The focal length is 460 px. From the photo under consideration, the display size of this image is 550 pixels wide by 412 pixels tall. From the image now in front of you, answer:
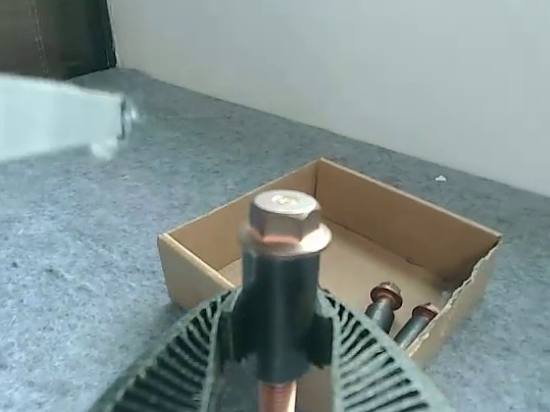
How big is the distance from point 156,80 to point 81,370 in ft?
1.72

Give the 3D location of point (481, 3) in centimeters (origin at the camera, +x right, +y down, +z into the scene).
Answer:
(17.7, -17.4, 38.8)

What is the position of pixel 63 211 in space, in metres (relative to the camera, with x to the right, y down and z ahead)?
(-0.177, 0.005, 0.400)

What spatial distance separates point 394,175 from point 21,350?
338 millimetres

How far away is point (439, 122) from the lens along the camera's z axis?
457mm

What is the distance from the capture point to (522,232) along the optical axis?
37.3 centimetres

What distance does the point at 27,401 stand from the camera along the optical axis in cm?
24.7

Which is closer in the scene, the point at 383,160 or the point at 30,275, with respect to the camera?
the point at 30,275

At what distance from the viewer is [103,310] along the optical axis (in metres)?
0.30

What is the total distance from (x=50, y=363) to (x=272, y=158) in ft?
0.94

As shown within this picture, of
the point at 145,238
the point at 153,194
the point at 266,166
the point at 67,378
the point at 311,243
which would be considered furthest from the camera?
the point at 266,166

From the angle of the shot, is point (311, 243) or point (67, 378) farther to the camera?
point (67, 378)

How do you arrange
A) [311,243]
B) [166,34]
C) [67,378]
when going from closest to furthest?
[311,243] < [67,378] < [166,34]

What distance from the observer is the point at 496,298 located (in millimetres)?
308

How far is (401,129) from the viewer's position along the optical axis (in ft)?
1.59

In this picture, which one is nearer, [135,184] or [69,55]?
[135,184]

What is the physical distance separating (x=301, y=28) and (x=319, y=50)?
32 millimetres

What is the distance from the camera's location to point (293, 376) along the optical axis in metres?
0.11

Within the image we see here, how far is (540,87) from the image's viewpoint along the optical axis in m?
0.39

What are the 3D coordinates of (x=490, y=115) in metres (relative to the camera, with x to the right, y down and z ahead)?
(0.202, -0.085, 0.423)

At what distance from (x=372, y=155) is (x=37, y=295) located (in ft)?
1.10

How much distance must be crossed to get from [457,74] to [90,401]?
1.291ft

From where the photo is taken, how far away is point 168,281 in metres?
0.29
